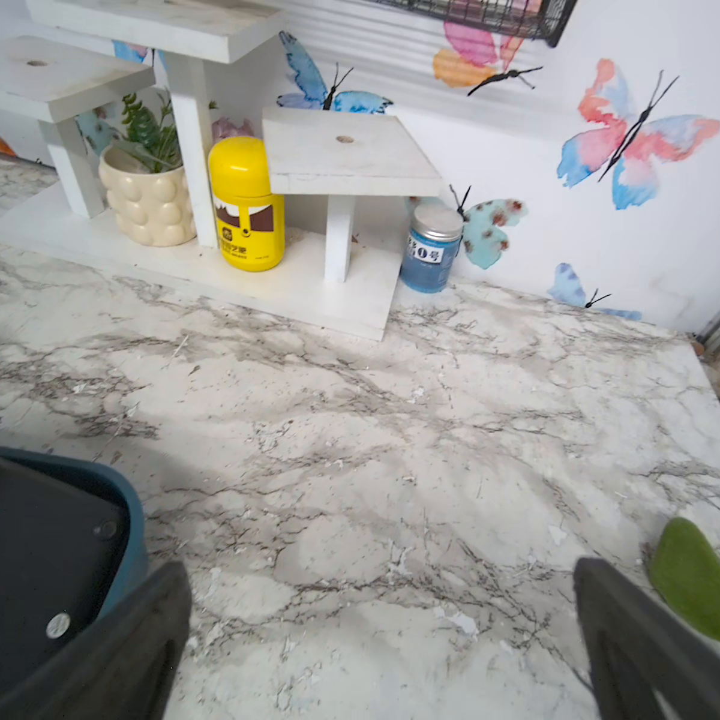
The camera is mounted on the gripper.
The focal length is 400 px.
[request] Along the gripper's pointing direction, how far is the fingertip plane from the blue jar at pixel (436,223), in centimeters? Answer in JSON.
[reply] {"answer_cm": 41.9}
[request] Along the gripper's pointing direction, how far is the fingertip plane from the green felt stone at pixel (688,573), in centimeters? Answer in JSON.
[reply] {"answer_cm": 14.0}
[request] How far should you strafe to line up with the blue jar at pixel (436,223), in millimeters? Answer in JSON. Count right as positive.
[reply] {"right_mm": 69}
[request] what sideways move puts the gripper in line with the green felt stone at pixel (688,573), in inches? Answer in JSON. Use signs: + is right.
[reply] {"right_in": 9.2}
